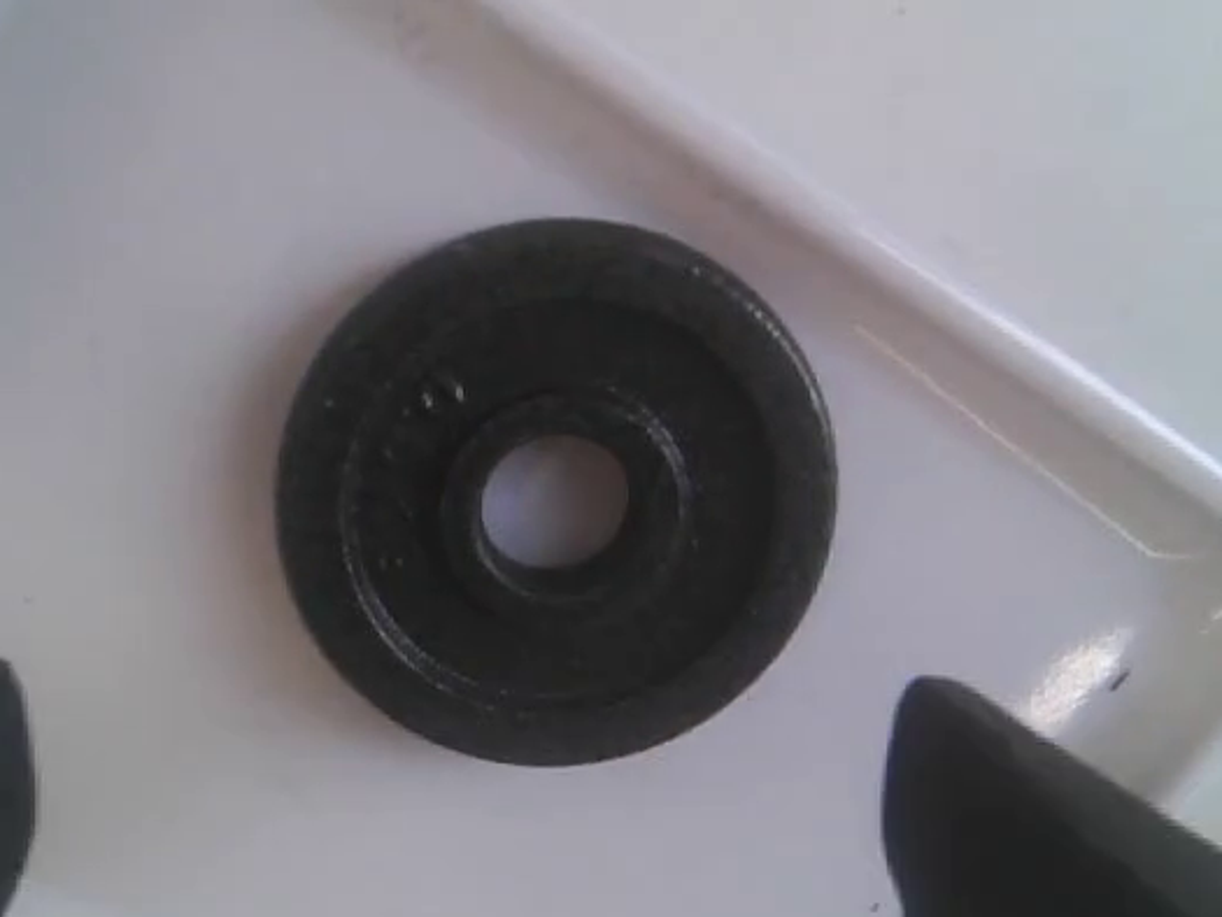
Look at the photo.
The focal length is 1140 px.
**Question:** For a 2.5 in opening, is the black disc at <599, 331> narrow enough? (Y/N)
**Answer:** N

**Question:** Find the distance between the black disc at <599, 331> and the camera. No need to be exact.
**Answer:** roughly 19 cm

